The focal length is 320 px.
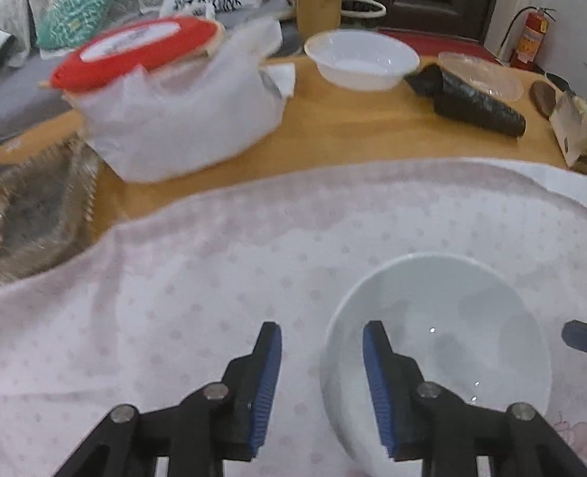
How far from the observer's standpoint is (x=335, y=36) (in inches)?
14.70

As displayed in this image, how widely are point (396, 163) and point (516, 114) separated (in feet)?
0.639

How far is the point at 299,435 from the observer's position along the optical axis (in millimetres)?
158

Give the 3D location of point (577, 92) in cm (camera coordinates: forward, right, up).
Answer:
(109.8, 154.1, 84.1)

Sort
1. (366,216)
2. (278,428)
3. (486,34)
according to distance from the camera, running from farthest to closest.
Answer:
(486,34) > (366,216) > (278,428)

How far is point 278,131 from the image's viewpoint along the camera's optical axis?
30.5 cm

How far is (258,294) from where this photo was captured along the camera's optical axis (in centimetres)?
20.9

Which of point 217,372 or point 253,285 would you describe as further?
point 253,285

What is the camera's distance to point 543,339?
0.120 meters

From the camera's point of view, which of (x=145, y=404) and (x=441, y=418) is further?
(x=145, y=404)

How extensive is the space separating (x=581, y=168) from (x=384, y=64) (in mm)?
296

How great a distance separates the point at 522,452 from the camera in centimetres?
4.5

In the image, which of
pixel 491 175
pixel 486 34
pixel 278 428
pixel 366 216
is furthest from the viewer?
pixel 486 34

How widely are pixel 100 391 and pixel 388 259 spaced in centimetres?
22.4

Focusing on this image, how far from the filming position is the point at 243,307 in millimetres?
204

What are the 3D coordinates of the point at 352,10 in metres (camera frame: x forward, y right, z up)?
(1.147, 0.239, 1.026)

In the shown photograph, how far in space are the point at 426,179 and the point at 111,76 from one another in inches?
10.92

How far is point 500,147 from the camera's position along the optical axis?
295 mm

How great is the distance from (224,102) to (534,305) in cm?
27.9

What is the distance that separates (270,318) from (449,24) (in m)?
2.189

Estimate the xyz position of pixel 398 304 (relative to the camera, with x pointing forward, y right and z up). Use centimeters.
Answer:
(16.0, 5.5, -3.5)

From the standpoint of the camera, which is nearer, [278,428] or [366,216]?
[278,428]

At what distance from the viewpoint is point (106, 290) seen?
209mm
